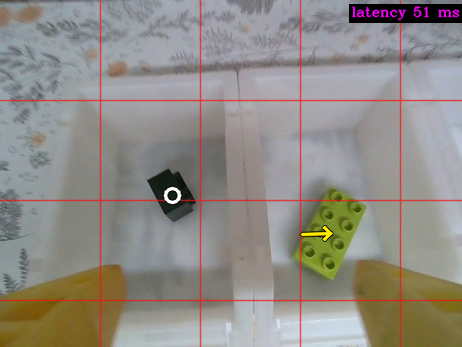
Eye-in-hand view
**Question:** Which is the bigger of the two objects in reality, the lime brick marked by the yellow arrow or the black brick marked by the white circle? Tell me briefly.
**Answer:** The lime brick.

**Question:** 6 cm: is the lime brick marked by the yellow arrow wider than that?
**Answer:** no

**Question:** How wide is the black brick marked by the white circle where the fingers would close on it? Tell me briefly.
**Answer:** Best guess: 2.5 cm.

